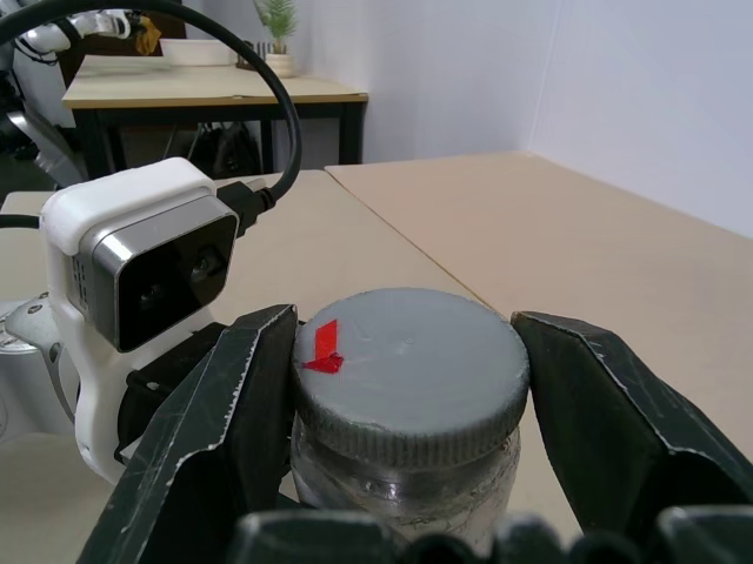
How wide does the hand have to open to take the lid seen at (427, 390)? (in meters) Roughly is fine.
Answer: 0.04 m
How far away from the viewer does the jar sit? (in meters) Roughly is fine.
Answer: 0.07 m
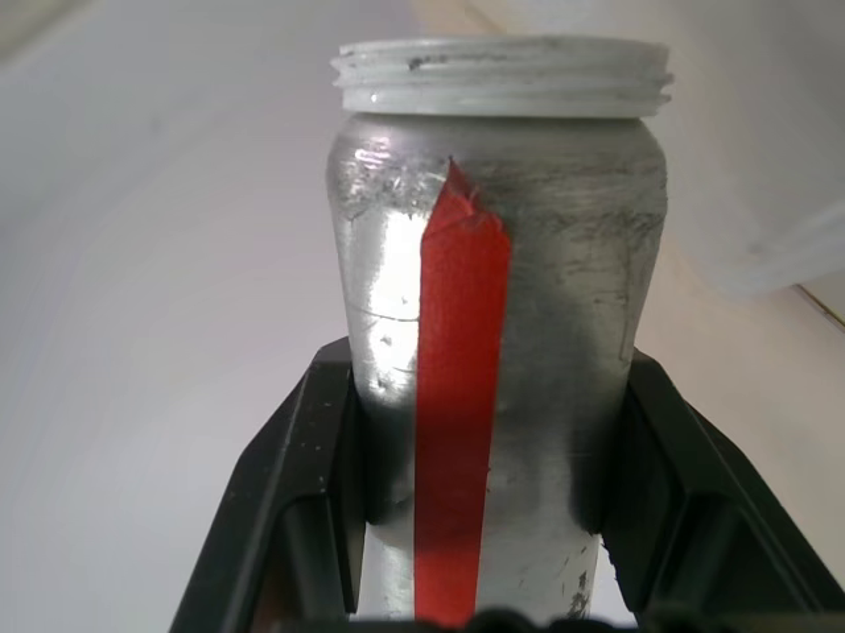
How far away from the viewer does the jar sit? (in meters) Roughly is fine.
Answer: 0.06 m
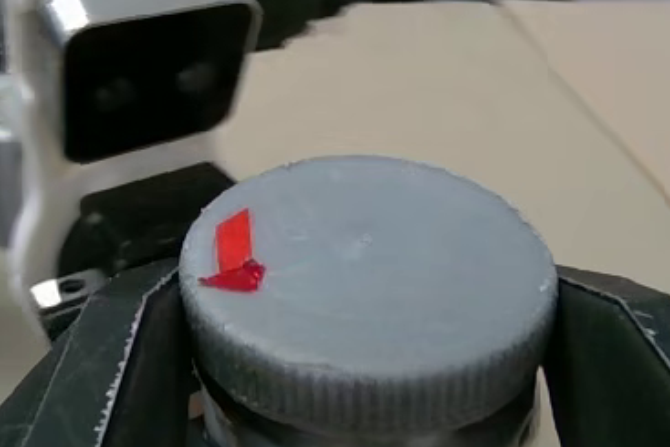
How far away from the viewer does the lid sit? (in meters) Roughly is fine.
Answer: 0.08 m
